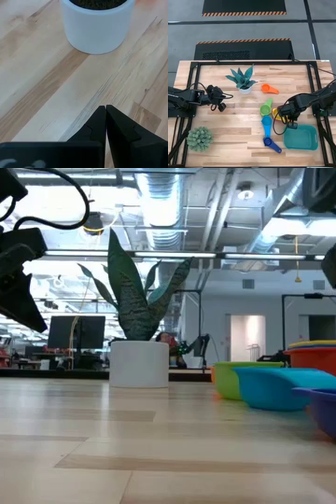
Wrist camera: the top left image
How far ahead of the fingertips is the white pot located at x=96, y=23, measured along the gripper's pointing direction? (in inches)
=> Still 4 in.
